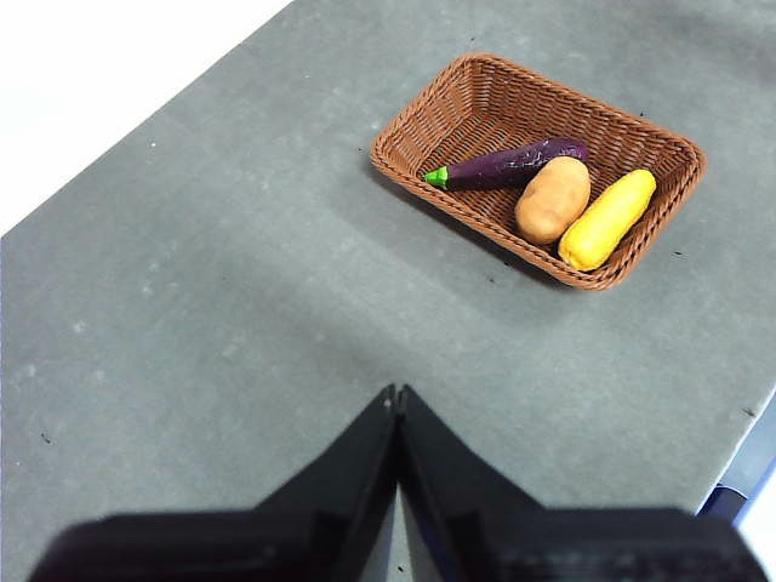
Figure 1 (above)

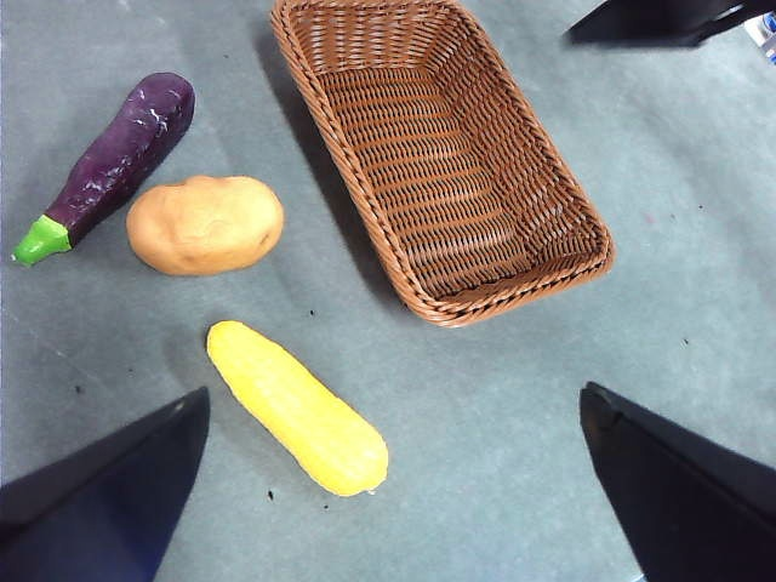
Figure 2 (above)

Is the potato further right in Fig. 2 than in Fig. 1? No
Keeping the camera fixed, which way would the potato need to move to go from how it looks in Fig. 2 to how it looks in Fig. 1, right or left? Right
